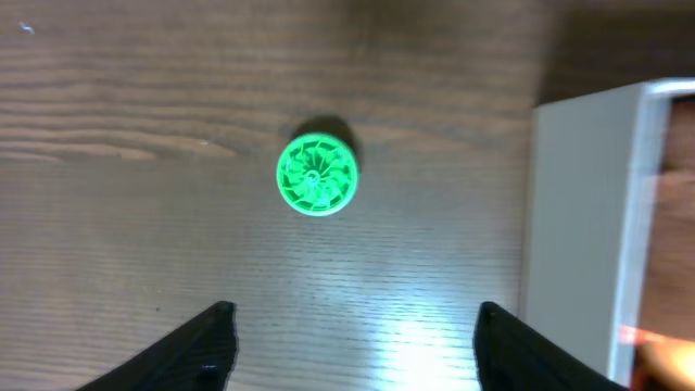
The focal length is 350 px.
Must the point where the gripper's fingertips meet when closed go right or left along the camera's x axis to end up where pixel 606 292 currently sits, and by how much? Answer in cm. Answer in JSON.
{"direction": "right", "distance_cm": 10.9}

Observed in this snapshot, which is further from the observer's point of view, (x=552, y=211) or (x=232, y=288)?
(x=232, y=288)

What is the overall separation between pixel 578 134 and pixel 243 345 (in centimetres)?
26.0

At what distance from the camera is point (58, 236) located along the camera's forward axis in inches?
10.51

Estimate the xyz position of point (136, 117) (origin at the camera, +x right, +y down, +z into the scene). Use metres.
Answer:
(-0.152, -0.055, 0.247)

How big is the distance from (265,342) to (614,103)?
25.8 centimetres

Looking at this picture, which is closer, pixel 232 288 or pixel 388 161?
pixel 388 161

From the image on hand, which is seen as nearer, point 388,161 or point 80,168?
point 388,161

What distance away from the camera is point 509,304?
244 millimetres

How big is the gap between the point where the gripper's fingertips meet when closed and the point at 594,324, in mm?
128

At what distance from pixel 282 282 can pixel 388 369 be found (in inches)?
3.98

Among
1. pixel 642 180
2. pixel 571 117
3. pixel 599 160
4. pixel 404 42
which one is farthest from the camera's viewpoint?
pixel 404 42

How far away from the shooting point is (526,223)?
0.235 meters

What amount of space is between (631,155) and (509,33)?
0.397 feet

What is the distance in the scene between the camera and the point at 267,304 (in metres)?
0.260

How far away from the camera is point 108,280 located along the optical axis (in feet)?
0.882

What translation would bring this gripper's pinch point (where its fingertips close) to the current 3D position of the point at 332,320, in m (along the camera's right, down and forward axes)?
(-0.012, 0.057, 0.162)

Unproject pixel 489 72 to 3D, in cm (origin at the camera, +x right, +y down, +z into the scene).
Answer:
(8.8, -7.9, 22.3)

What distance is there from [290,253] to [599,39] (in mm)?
243

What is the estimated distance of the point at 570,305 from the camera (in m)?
0.177

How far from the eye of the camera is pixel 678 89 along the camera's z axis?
0.407 ft

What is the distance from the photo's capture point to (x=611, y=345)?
0.471 feet

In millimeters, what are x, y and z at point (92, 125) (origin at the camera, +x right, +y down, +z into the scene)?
(-186, -51, 251)

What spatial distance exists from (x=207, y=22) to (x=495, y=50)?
188 millimetres

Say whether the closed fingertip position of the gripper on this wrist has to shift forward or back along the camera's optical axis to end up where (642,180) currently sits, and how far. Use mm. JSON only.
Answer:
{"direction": "forward", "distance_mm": 34}

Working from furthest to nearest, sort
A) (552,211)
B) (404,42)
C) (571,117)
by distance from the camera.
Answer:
(404,42), (552,211), (571,117)

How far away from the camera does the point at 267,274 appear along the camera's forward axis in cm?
25.6
